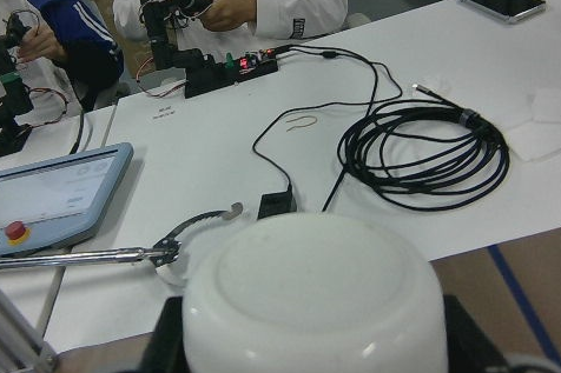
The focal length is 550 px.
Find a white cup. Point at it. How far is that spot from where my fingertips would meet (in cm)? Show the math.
Where the fingertips would meet: at (310, 321), depth ~ 16.0 cm
White cup: at (316, 307), depth ~ 11.2 cm
Ahead = object depth - fingertip depth = 11.2 - 16.0 = -4.8 cm
Right of the fingertips ~ -0.2 cm
Down from the fingertips ~ -2.0 cm
Straight-line distance = sqrt(ahead**2 + right**2 + down**2) = sqrt((-4.8)**2 + (-0.2)**2 + (-2.0)**2) = 5.2 cm
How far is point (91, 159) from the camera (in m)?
0.958
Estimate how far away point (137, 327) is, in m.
0.668
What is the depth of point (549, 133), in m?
0.729
